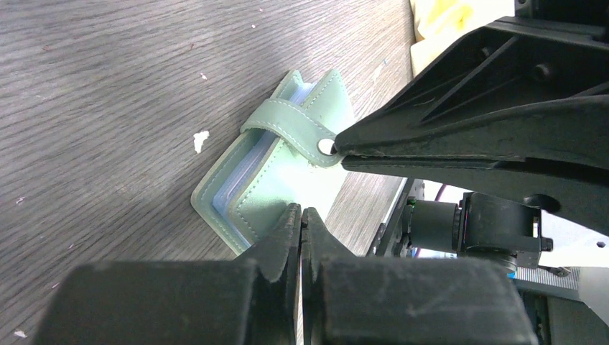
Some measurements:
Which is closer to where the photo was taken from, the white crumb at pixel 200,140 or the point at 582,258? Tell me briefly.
Pretty sure it's the white crumb at pixel 200,140.
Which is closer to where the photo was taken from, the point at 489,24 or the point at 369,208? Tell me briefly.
Pretty sure it's the point at 489,24.
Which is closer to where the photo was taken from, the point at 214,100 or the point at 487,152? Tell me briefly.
Pretty sure it's the point at 487,152.
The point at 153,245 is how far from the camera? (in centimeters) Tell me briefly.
11.6cm.
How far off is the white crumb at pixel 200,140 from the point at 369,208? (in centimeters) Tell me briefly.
Around 21.8cm, point to point.
